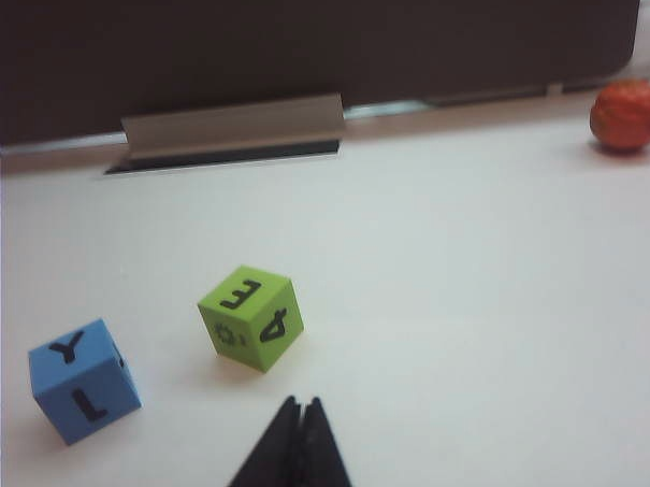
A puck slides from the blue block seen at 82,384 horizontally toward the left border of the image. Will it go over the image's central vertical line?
no
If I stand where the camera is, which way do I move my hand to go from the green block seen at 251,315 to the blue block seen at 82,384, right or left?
left
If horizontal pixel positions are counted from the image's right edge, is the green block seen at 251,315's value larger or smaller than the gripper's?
larger
